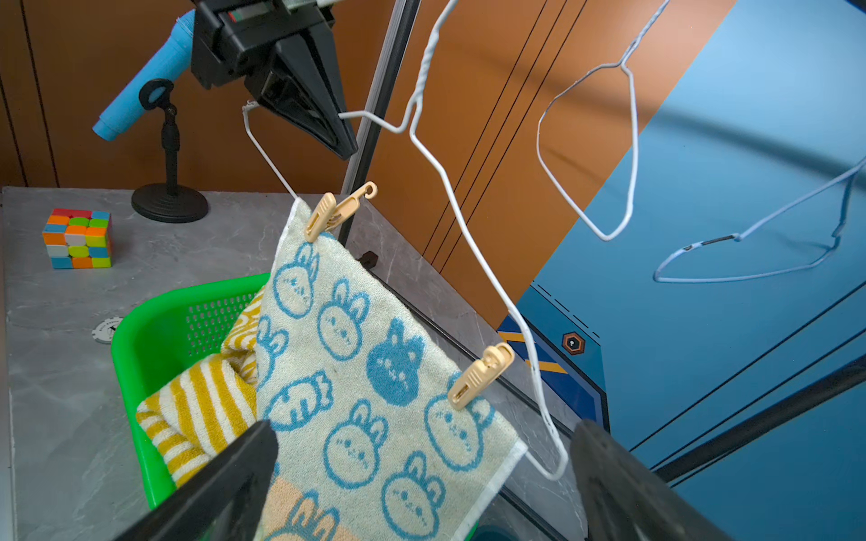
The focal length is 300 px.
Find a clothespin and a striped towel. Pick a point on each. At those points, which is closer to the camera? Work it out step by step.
Clothespin: at (497, 357), depth ≈ 19.1 cm
Striped towel: at (200, 412), depth ≈ 24.5 cm
Compare the depths: 19.1 < 24.5
Closer: clothespin
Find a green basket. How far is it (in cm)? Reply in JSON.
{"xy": [172, 331], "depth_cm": 35.1}
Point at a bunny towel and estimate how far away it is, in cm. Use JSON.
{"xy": [395, 466], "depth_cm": 23.0}
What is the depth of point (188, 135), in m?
0.621
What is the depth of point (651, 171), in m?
0.505
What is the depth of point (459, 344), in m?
0.614
